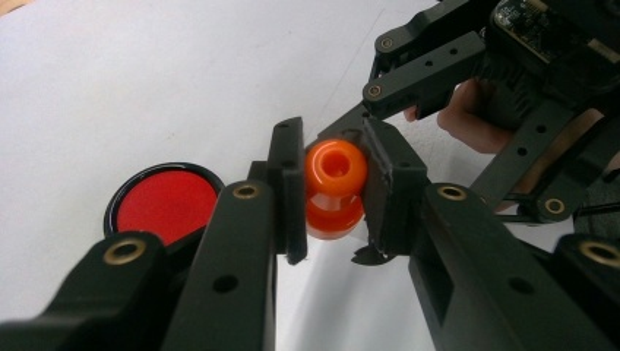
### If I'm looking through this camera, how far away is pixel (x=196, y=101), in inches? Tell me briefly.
The estimated depth of pixel (x=196, y=101) from the camera is 9.8 inches.

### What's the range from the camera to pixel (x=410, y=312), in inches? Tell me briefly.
In camera coordinates, pixel (x=410, y=312) has a depth of 7.0 inches.

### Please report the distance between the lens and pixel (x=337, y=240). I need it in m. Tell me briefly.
In camera coordinates, pixel (x=337, y=240) has a depth of 0.197 meters.

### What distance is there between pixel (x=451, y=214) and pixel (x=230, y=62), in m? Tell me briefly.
Going straight from pixel (x=451, y=214) to pixel (x=230, y=62) covers 0.259 meters.

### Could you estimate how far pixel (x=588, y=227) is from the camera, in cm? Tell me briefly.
From the viewpoint of this photo, pixel (x=588, y=227) is 97.6 centimeters away.

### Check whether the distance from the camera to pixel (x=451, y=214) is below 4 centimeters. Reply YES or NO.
NO

